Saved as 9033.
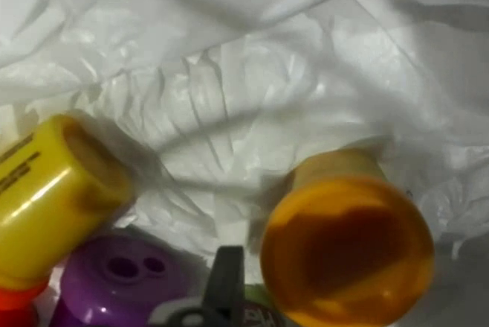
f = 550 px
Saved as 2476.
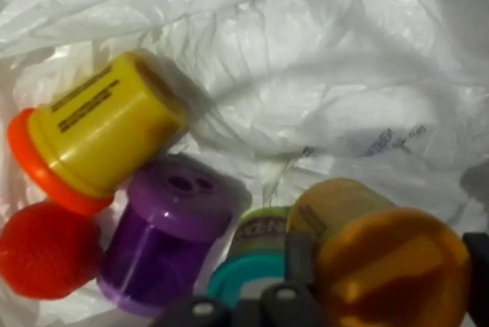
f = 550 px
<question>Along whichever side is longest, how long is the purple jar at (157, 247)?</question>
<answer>about 7.1 cm</answer>
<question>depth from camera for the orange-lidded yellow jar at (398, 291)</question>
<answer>about 15.2 cm</answer>
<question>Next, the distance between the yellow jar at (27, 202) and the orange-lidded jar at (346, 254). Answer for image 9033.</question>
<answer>about 10.0 cm</answer>
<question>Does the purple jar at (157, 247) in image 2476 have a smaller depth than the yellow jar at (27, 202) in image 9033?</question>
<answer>no</answer>
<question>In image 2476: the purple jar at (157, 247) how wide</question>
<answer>about 4.2 cm</answer>
